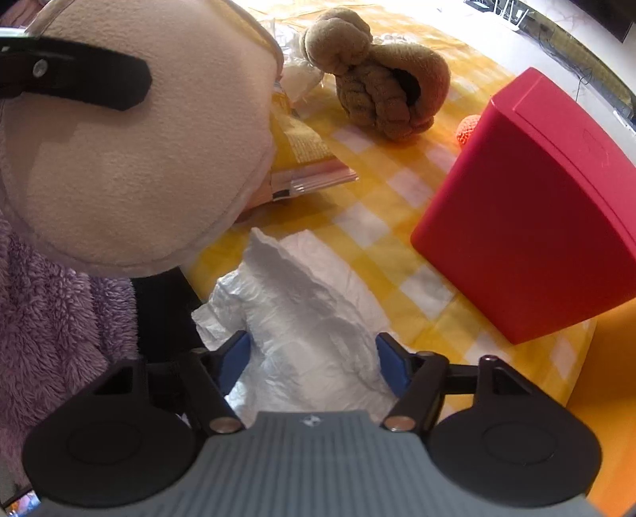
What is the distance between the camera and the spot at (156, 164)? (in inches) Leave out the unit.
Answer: 3.8
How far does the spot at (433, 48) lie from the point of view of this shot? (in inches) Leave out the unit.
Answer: 13.3
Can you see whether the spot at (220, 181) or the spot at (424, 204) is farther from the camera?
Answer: spot at (424, 204)
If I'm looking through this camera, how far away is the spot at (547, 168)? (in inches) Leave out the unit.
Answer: 3.4
